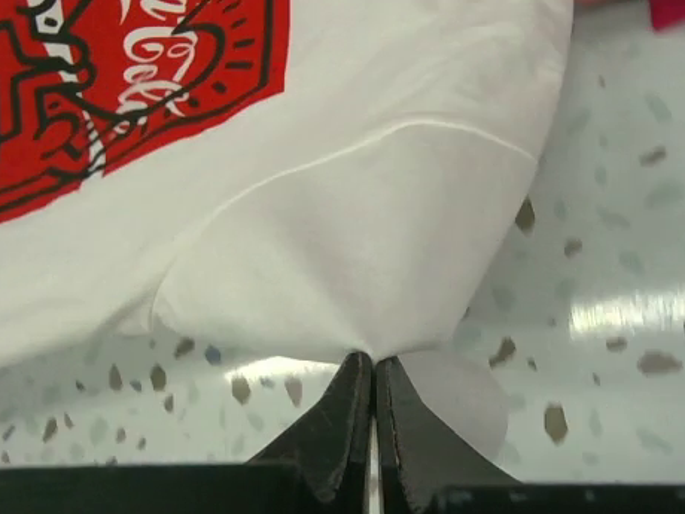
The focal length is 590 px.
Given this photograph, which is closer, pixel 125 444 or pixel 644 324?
pixel 644 324

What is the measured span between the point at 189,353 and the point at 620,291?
283 mm

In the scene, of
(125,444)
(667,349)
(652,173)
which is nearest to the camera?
(667,349)

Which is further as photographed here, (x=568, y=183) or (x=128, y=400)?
(x=128, y=400)

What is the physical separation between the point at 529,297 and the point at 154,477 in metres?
0.31

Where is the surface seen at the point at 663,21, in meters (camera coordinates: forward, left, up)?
(0.319, -0.177, 0.130)

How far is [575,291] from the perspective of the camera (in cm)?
31.5

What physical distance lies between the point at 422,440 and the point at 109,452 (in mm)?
403

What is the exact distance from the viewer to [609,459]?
11.39 inches

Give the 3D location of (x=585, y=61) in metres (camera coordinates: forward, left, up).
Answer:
(0.339, -0.142, 0.114)

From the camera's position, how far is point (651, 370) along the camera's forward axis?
11.44 inches

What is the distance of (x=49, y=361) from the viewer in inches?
18.52

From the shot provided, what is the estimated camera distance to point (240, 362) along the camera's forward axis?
1.298ft

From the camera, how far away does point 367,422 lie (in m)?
0.10

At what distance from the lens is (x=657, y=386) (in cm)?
28.7

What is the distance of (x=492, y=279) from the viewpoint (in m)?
0.34

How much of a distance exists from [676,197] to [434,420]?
0.27 metres
